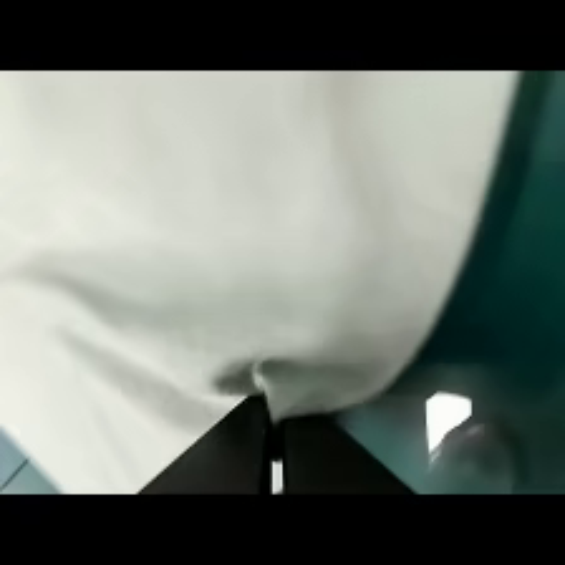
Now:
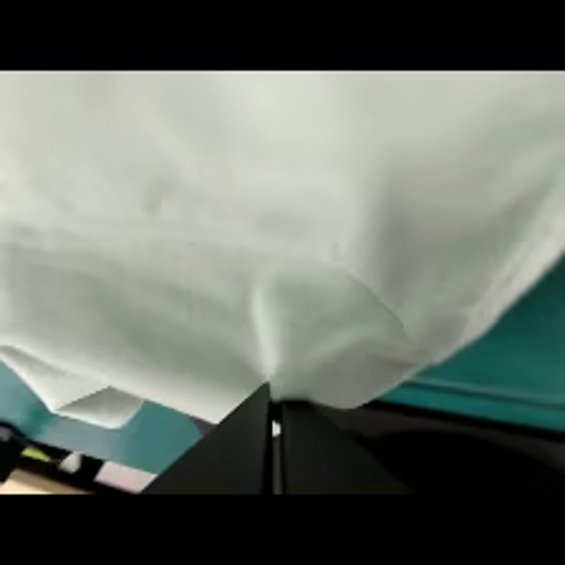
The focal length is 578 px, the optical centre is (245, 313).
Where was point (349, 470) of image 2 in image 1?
on the gripper
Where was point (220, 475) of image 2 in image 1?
on the gripper
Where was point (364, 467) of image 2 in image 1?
on the gripper
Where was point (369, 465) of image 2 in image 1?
on the gripper
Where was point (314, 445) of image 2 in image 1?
on the gripper
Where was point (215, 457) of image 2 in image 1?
on the gripper
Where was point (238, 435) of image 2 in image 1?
on the gripper
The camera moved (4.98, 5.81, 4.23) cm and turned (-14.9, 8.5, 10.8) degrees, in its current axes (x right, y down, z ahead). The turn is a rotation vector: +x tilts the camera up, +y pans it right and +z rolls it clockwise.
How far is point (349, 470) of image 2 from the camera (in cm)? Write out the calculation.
Match in image 1: it moves with the camera, so can't triangulate
Depth ~ 11.4 cm
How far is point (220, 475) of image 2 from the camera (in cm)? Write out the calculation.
Match in image 1: it moves with the camera, so can't triangulate
Depth ~ 11.1 cm
